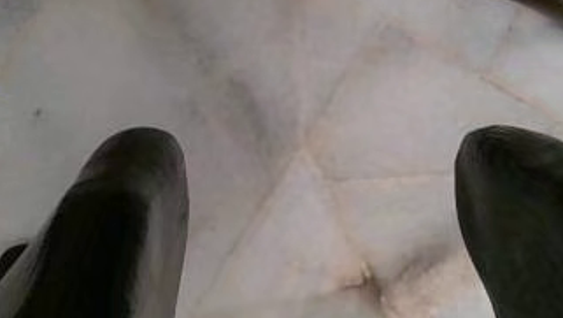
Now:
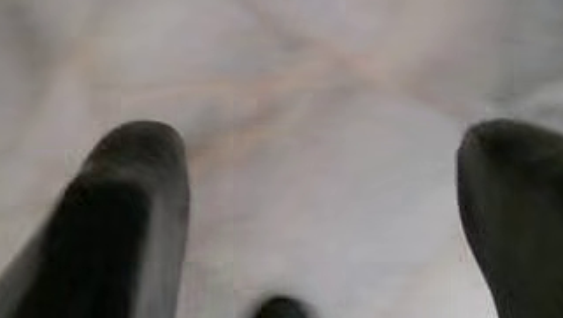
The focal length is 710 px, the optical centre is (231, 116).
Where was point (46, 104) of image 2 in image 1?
[274, 193]
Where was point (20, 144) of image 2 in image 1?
[245, 238]
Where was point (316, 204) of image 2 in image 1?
out of view
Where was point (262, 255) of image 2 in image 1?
out of view
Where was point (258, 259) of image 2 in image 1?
out of view
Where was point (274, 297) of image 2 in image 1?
out of view
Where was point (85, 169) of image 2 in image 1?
on the gripper
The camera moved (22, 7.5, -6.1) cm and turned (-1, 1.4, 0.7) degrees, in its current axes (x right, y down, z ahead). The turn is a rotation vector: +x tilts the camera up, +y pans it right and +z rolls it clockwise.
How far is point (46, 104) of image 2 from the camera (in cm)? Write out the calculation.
In image 1: (274, 193)
Lens distortion: small
With the camera's turn undone = (274, 193) rotated by (1, -1.4, -0.7) degrees = (257, 180)
Shift in x = 257 - 46 = 211 px
Pixels from centre = 257 - 231 = 26 px
Depth = (focal length * move right - pixels from centre * move ahead) / shift = (710 * 22 - 26 * (-6.1)) / 211 = (15620 - (-158.6)) / 211 = 15778.6 / 211 = 74.8 cm
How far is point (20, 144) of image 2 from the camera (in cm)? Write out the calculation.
In image 1: (245, 238)
Lens distortion: small
With the camera's turn undone = (245, 238) rotated by (1, -1.4, -0.7) degrees = (229, 225)
Shift in x = 229 - 20 = 209 px
Pixels from centre = 229 - 231 = -2 px
Depth = (focal length * move right - pixels from centre * move ahead) / shift = (710 * 22 - (-2) * (-6.1)) / 209 = (15620 - 12.2) / 209 = 15607.8 / 209 = 74.7 cm
